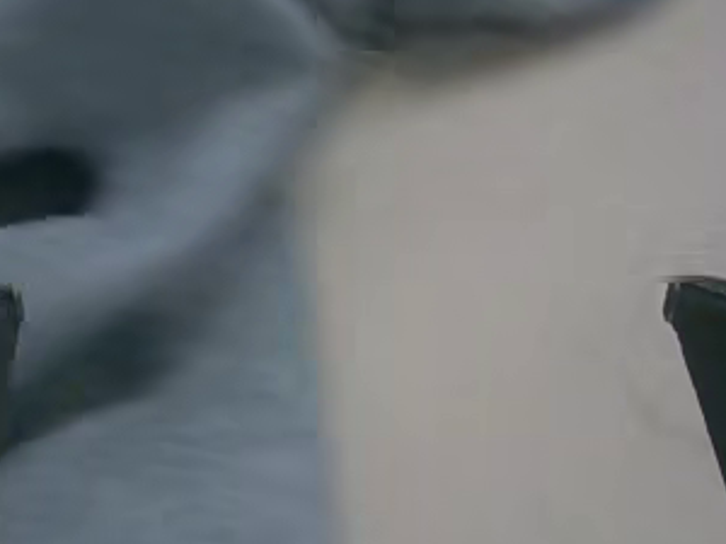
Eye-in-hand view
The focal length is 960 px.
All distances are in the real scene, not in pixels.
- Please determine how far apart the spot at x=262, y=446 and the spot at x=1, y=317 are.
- They're about 0.106 m apart.
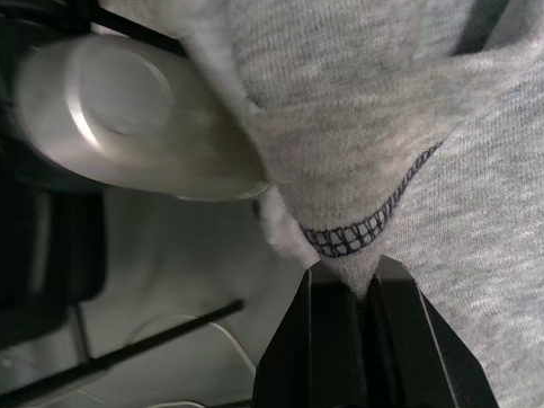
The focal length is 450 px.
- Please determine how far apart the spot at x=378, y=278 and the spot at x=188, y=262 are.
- They're about 0.819 m apart.
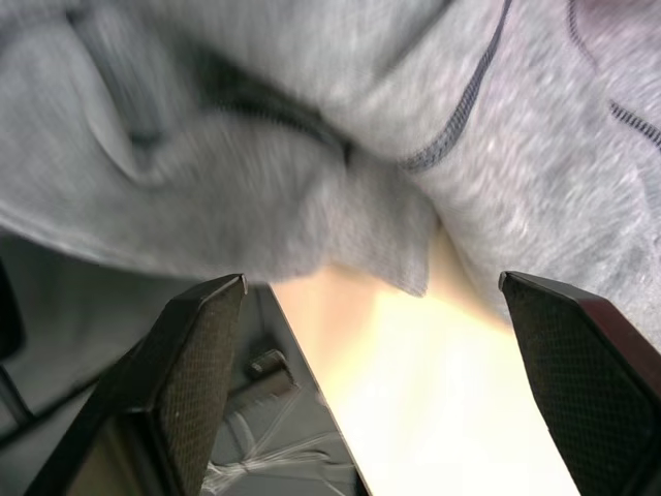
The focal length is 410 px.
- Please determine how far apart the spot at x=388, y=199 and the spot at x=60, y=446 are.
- They're about 0.107 m apart.
